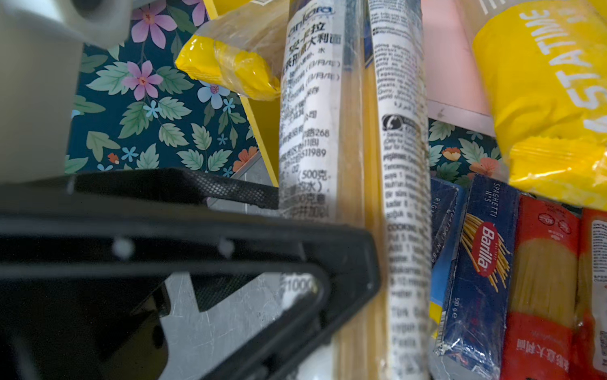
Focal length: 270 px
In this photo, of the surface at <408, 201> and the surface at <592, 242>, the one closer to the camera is the surface at <408, 201>.
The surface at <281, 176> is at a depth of 3.7 inches.
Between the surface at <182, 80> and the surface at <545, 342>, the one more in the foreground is the surface at <545, 342>.
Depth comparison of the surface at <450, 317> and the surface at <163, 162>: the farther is the surface at <163, 162>.
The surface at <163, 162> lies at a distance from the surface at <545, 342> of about 29.0 inches.
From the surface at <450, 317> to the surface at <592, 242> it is 8.6 inches.
